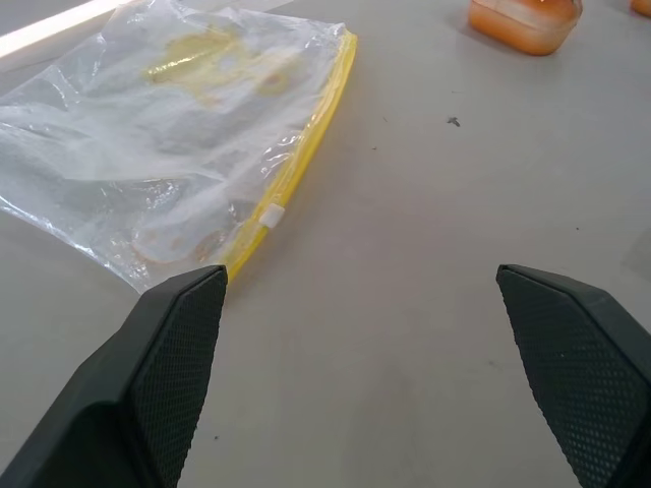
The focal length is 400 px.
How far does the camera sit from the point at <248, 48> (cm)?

The point at <248, 48> sits about 26.1 centimeters away.

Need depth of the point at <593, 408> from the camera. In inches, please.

2.6 inches, roughly.

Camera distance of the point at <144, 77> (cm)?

24.0 centimeters, roughly.

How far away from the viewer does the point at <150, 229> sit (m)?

About 0.167 meters from the camera.

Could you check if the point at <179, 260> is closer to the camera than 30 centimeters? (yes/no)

yes

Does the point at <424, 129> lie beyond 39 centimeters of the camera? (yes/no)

no

